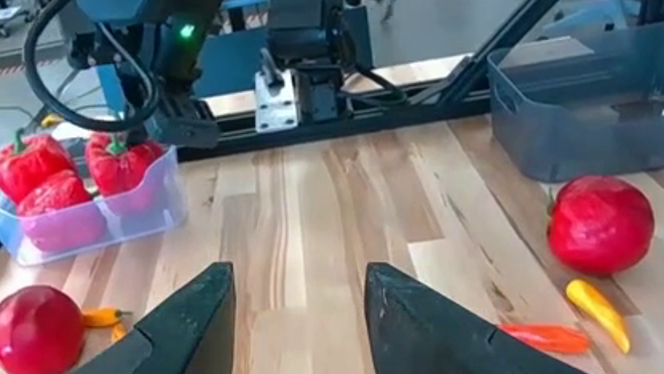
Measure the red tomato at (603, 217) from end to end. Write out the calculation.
Actual size ~ 6.9 cm
Endpoints: (591, 274), (612, 177)
Size in the image = sqrt((612 - 591)**2 + (274 - 177)**2) = 99 px
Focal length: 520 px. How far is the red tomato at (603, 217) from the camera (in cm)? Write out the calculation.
Depth = focal length * actual size / size in the image = 520 * 6.9 / 99 = 36.2 cm
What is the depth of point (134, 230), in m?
0.51
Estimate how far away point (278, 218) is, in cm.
50.2
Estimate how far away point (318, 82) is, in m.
0.58
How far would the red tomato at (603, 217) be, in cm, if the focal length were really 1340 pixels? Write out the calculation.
Depth = focal length * actual size / size in the image = 1340 * 6.9 / 99 = 93.4 cm
